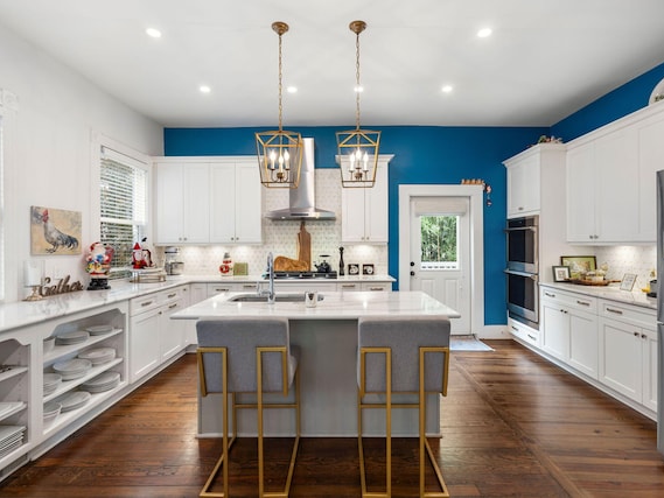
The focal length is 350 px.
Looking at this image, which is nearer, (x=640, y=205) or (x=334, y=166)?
(x=640, y=205)

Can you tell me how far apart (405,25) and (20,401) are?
11.9ft

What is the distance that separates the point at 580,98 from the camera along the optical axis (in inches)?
160

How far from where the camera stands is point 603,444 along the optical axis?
241 cm

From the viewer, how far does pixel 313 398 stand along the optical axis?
253cm

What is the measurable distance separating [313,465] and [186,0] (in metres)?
3.19

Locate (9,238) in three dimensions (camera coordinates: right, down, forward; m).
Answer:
(-2.46, -0.08, 2.73)

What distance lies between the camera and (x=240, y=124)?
493cm

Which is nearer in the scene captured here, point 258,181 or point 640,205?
point 640,205

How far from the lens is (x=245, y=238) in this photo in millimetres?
4799

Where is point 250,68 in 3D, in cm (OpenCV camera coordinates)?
(-78, -172, 338)

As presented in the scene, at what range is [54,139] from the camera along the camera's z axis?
3.17 meters

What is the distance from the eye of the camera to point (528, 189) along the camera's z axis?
4444 mm

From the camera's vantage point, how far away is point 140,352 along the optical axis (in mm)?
3378

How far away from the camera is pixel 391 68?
335 cm

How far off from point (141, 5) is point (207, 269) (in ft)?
10.8

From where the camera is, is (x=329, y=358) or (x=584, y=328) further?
(x=584, y=328)

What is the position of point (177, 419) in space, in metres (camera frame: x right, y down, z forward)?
(-1.22, 1.35, 2.82)

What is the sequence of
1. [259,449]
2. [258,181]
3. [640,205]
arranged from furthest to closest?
[258,181]
[640,205]
[259,449]

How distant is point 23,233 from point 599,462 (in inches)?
176

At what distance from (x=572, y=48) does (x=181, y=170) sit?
14.8 ft

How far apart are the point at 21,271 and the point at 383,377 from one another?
9.68 ft

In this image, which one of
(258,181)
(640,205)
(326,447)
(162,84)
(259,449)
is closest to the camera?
(259,449)
